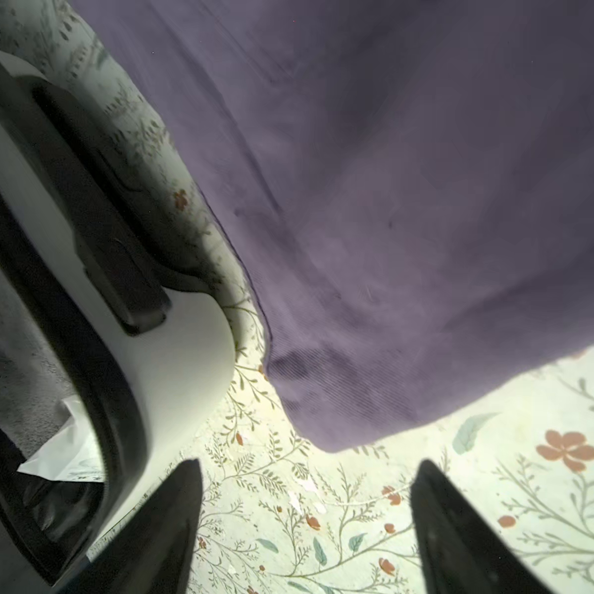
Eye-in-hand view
Q1. Would you need to subtract from the white packet at (66, 459)'s x-coordinate to reach the centre's x?
A1. No.

Q2. If this photo were mirrored horizontally, on which side of the white packet at (66, 459) would the gripper appear, right or left?
A2. Left.

